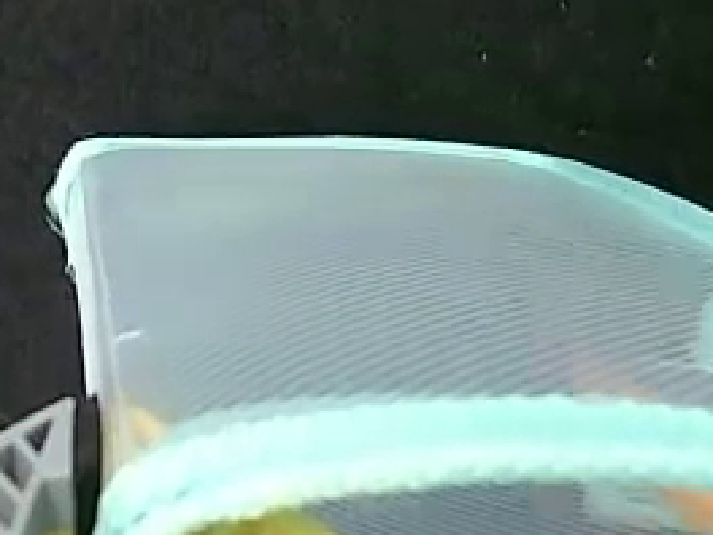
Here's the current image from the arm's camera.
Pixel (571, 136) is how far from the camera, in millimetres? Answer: 319 mm
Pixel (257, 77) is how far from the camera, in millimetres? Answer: 298 mm
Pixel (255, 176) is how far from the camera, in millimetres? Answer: 265 mm
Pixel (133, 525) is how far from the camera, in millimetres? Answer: 111 mm
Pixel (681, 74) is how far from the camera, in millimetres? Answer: 326 mm
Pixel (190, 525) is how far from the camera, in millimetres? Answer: 111 mm
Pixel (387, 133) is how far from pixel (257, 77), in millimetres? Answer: 35 mm
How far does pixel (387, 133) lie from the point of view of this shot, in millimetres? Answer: 307 mm
